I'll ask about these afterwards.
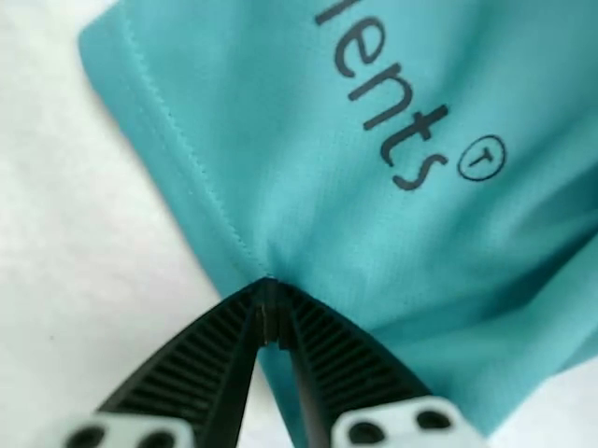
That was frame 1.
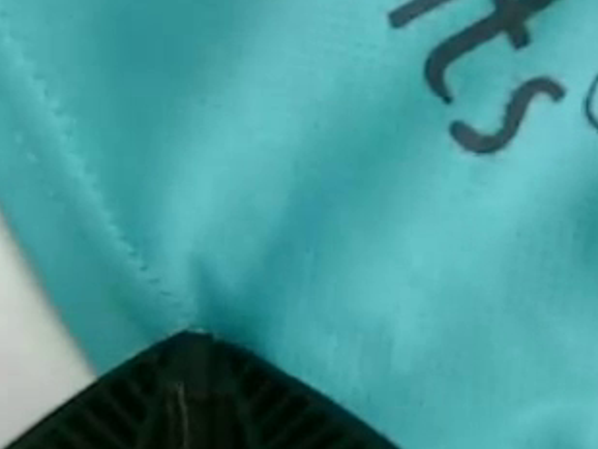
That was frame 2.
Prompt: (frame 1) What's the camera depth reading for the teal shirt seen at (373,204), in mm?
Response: roughly 113 millimeters

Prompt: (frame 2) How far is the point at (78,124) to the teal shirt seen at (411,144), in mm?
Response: roughly 42 millimeters

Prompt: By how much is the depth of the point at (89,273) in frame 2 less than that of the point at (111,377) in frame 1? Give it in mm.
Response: 20 millimeters

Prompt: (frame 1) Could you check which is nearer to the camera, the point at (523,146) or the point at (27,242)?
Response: the point at (523,146)

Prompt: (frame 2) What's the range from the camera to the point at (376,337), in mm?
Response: roughly 122 millimeters

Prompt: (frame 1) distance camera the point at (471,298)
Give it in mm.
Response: roughly 122 millimeters

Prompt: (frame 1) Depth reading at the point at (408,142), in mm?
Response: roughly 110 millimeters

